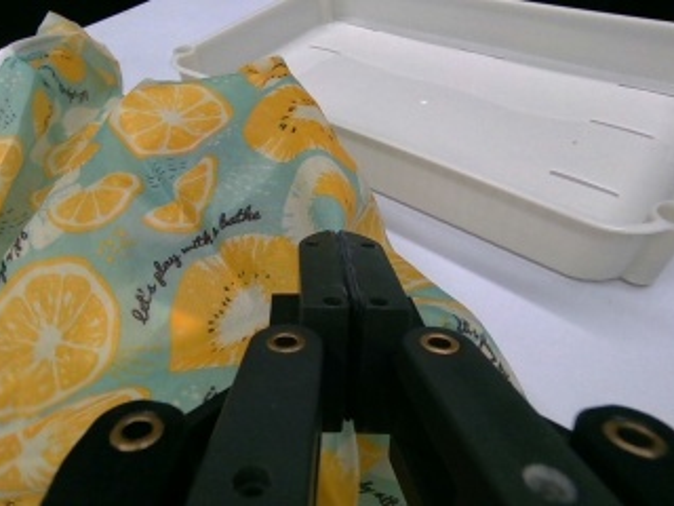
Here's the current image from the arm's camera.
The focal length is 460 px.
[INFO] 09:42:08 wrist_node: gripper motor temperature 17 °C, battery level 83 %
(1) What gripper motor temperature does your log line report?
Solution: 17 °C
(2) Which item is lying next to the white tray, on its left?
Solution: The fruit-patterned cloth
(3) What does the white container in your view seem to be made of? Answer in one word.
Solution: Plastic
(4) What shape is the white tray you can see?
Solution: Rectangular with rounded corners
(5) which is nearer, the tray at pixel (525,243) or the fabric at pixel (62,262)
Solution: The fabric, I think.
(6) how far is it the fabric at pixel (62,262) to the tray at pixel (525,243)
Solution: My estimate is 19.4cm.
